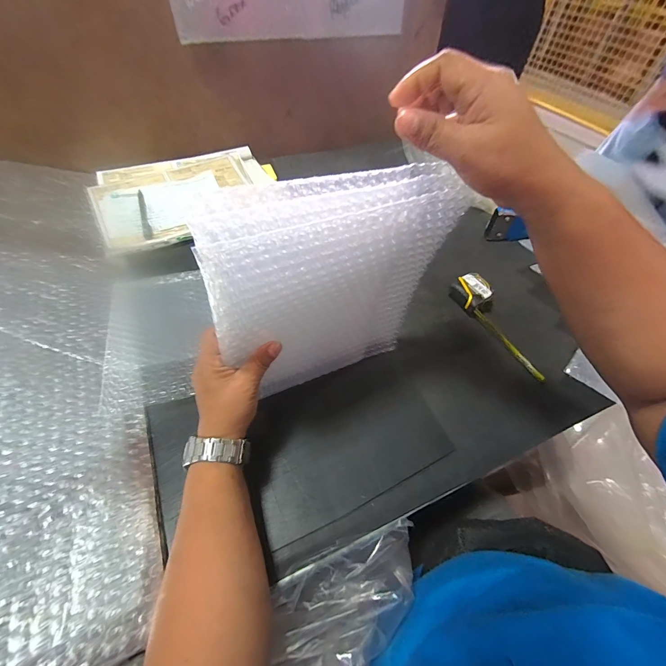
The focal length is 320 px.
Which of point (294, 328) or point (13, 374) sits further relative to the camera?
point (13, 374)

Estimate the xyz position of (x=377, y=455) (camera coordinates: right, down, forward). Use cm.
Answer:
(5.2, 14.3, 37.7)

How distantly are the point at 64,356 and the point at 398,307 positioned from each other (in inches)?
16.35

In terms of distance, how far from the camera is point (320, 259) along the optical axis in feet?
0.78

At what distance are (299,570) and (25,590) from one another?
22.1 centimetres

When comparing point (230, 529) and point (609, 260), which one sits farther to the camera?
point (230, 529)

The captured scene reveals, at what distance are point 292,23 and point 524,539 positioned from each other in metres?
0.95

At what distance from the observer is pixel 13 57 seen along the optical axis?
1.781 feet

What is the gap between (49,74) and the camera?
57.8 centimetres

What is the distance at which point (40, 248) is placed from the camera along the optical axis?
0.49m

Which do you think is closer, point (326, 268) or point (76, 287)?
point (326, 268)

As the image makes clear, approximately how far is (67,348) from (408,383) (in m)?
0.44

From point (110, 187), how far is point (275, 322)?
60.0 cm

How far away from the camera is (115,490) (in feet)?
1.06

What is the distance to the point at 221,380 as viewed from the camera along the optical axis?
0.30 meters

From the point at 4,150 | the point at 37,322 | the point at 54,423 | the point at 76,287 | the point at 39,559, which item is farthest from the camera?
the point at 4,150

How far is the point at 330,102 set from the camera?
0.82 meters

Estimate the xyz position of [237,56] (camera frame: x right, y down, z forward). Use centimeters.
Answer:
(-20.2, -58.6, 68.6)

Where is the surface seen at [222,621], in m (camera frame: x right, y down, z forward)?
(-0.081, 0.212, 0.238)

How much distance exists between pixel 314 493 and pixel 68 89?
82.7 cm

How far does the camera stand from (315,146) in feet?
2.84

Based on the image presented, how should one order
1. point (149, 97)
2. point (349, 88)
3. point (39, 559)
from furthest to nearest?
point (349, 88) > point (149, 97) > point (39, 559)

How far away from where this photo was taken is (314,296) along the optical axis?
0.937ft
